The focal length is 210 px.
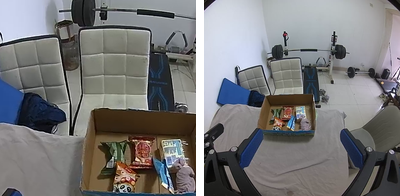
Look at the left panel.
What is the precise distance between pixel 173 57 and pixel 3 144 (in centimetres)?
197.2

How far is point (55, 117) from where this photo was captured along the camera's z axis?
112.9 cm

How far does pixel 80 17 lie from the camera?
173.1 centimetres

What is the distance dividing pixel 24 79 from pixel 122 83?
22.27 inches

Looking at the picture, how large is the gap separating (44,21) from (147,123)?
1423 millimetres

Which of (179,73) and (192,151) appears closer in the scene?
(192,151)

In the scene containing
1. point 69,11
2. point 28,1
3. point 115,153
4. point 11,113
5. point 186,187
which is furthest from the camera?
point 69,11

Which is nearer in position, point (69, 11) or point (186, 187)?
point (186, 187)

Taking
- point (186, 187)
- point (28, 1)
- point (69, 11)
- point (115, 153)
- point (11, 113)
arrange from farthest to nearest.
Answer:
1. point (69, 11)
2. point (28, 1)
3. point (11, 113)
4. point (115, 153)
5. point (186, 187)

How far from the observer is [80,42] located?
3.687 ft

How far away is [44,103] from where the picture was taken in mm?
1181

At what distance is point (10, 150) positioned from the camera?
64.9 centimetres

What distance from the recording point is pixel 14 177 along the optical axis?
0.58 m

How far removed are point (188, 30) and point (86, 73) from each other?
1395mm

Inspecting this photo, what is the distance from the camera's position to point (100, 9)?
1.81m

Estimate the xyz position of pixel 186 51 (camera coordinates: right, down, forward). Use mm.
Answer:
(965, -538, 2167)

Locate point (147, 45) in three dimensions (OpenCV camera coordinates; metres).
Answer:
(0.265, -0.288, 1.105)

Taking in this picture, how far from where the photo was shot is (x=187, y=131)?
64.1cm

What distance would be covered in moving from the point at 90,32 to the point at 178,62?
1502 millimetres

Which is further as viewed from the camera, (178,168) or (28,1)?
(28,1)

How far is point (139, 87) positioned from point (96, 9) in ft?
3.15

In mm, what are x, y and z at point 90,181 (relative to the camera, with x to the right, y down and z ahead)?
(-23, 235, 565)

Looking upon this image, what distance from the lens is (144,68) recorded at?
118.0 cm
